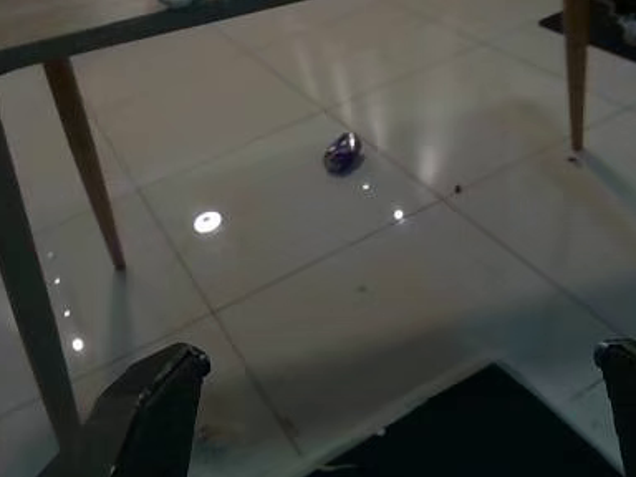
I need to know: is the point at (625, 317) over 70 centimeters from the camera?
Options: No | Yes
Yes
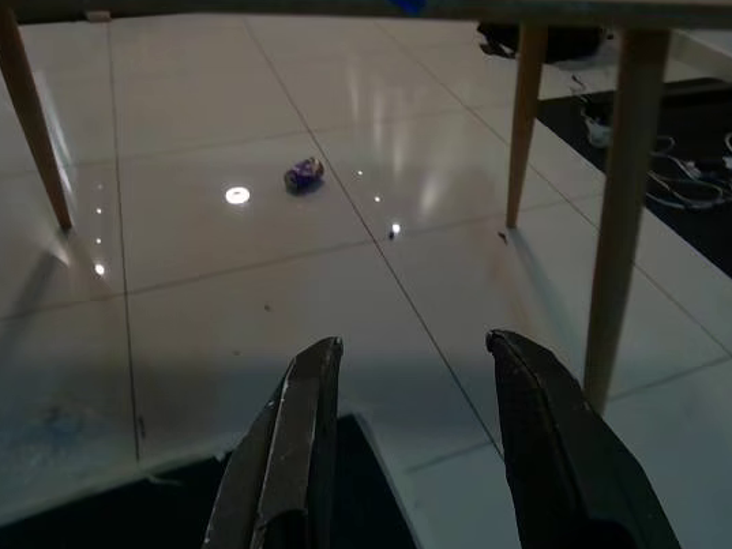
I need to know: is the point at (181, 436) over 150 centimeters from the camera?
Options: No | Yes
No
